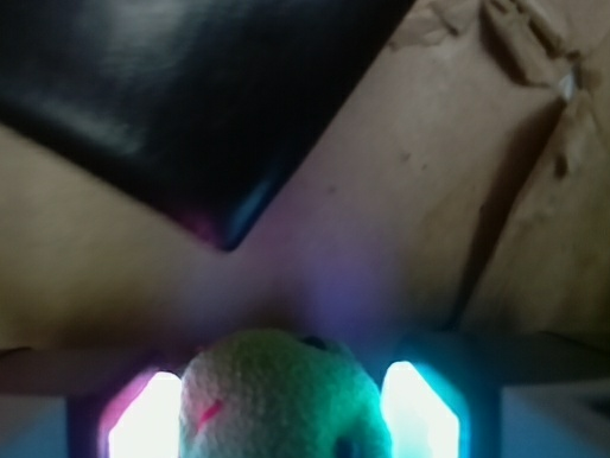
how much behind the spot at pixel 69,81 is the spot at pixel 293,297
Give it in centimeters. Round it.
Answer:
3 cm.
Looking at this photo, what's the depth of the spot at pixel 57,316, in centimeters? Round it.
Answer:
7 cm.
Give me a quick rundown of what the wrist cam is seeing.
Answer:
A fuzzy greenish object with a small red mark sits at the bottom edge, between two brightly lit gripper fingers, one glowing pinkish-white and the other cyan. A glossy black object with a sharp corner fills the upper left. Behind them is a brown, cardboard-like surface that is creased and torn at the upper right.
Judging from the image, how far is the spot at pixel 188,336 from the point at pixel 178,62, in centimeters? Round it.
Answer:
5 cm.
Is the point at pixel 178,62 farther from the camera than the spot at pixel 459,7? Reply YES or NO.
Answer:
NO.
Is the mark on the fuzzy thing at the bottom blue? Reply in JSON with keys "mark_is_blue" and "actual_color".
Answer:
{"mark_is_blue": false, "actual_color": "red"}
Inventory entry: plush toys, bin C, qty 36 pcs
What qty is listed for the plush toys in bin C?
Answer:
36 pcs
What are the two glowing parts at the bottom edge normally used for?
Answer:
Gripping and holding objects
